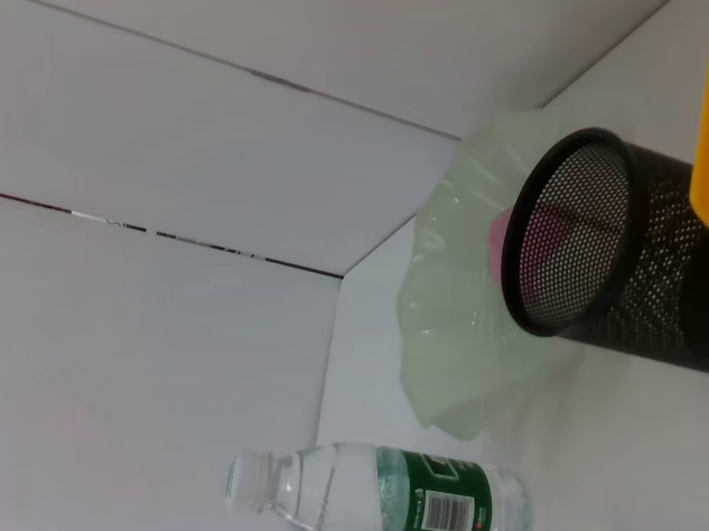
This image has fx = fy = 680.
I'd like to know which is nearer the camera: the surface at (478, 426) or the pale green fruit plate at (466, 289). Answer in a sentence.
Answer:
Of the surface at (478, 426) and the pale green fruit plate at (466, 289), the camera is closer to the surface at (478, 426).
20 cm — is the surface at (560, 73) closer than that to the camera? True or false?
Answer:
false
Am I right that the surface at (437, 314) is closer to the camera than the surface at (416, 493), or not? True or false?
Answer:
false
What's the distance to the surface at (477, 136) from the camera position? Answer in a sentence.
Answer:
Looking through the camera, the surface at (477, 136) is about 47.4 cm away.
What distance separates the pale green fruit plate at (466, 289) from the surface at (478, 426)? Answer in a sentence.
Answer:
As the crow flies, the pale green fruit plate at (466, 289) to the surface at (478, 426) is 13.8 cm.
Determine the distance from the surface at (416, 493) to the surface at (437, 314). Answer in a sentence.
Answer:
The distance from the surface at (416, 493) to the surface at (437, 314) is 16.2 cm.
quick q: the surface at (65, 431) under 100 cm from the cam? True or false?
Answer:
true
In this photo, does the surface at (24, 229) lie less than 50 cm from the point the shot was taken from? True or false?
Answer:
false
